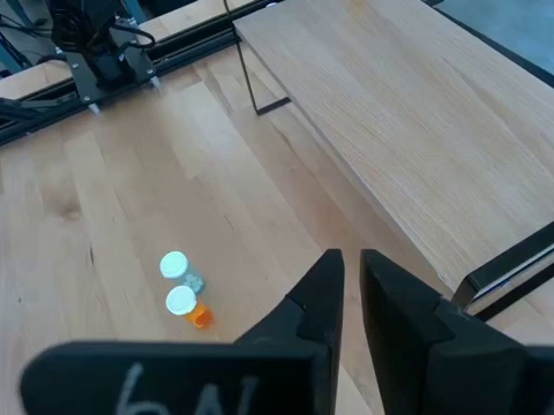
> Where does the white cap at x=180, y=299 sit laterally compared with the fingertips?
left by 137 mm
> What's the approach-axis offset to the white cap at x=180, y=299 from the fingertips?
198 mm
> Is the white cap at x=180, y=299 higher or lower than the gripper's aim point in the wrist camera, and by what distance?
down by 149 mm
